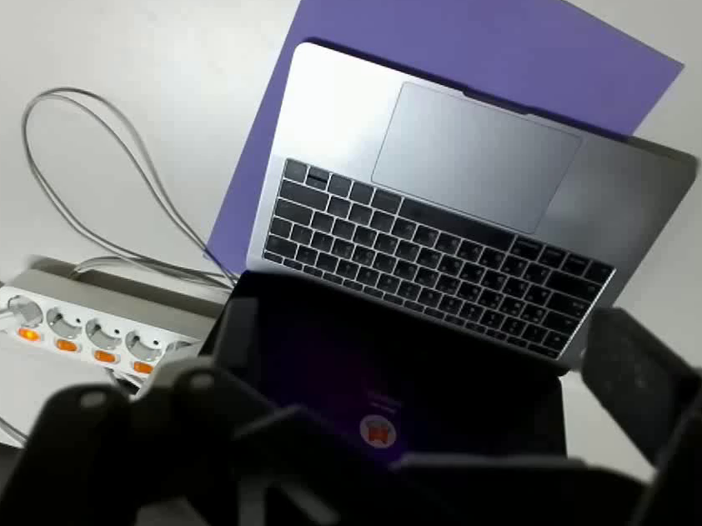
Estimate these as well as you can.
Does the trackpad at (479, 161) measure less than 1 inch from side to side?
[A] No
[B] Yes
[A] No
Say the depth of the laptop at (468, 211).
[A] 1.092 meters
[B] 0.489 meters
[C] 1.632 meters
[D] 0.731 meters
[B] 0.489 meters
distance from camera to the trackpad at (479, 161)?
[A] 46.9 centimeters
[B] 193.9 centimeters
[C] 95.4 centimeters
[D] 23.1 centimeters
[A] 46.9 centimeters
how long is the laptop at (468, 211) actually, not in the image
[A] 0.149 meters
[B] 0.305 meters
[B] 0.305 meters
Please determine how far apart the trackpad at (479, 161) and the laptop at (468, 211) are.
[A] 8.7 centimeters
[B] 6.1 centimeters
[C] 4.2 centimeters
[C] 4.2 centimeters
